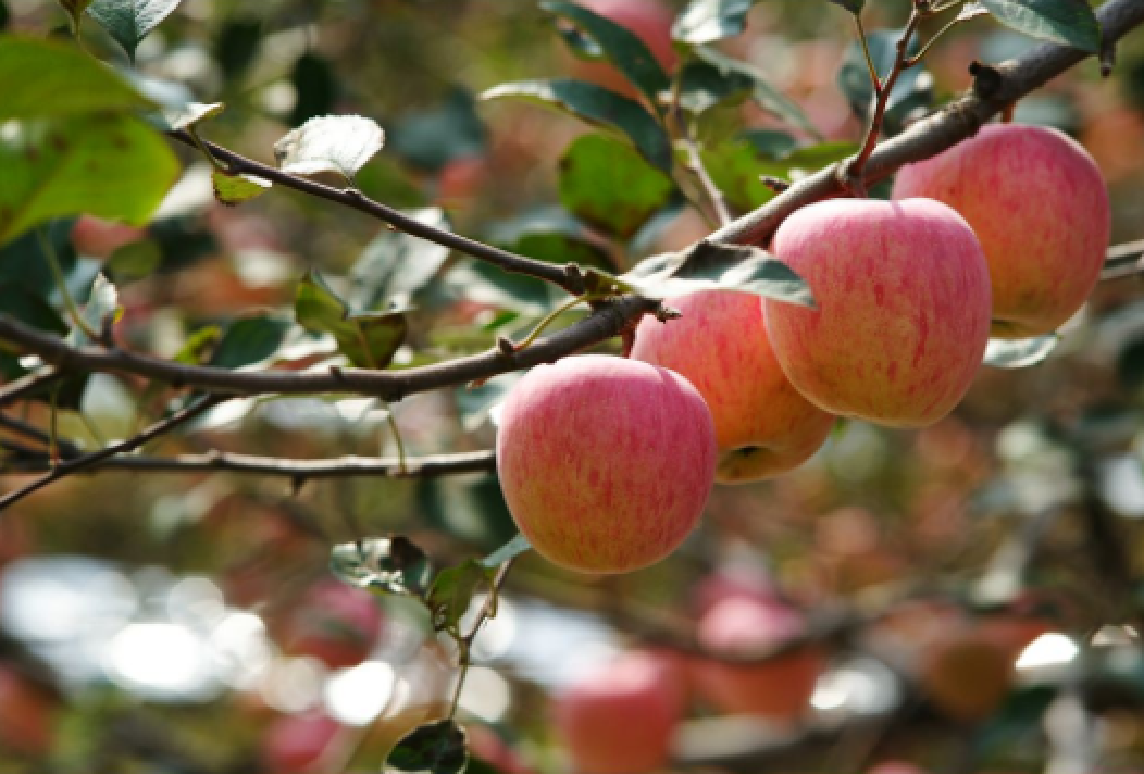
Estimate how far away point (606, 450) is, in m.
0.761
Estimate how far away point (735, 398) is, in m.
0.839
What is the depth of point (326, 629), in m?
2.340
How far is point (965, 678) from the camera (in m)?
2.045
